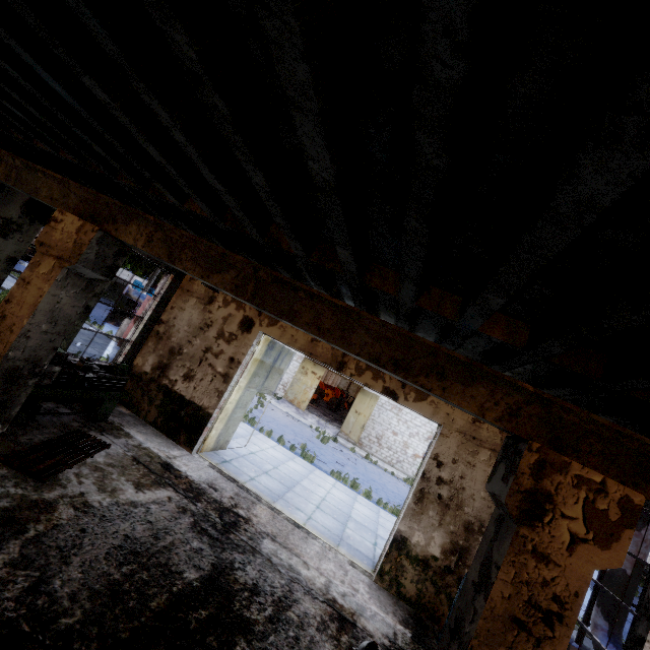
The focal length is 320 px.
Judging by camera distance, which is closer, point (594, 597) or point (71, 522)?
point (71, 522)

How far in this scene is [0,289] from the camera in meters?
16.1

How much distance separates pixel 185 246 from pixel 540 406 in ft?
12.9

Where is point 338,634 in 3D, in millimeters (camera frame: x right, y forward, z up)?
(226, 5352, -5092)

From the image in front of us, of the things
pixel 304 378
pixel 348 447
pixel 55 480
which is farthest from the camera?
pixel 304 378

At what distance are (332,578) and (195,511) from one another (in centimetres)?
317

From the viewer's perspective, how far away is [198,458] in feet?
29.5

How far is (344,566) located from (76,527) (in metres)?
5.54

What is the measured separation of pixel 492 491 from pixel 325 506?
9039mm

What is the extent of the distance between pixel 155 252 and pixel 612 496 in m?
5.00

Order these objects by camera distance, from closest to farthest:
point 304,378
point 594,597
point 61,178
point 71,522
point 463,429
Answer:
point 61,178
point 71,522
point 463,429
point 594,597
point 304,378

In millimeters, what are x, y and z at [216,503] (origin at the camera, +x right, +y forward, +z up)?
(-2423, 7281, -3993)

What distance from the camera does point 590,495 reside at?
8.09 feet

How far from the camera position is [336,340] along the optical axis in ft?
10.7

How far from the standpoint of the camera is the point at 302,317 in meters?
3.38

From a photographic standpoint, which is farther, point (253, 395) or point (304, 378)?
point (304, 378)

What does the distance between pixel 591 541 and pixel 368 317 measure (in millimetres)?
2386

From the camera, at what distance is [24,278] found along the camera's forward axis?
411 cm

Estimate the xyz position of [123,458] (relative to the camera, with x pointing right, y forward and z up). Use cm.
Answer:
(-441, 710, -292)

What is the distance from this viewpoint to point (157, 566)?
482 centimetres

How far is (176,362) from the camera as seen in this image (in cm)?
980

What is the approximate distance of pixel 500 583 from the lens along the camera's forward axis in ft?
8.00

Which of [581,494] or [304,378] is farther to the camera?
[304,378]
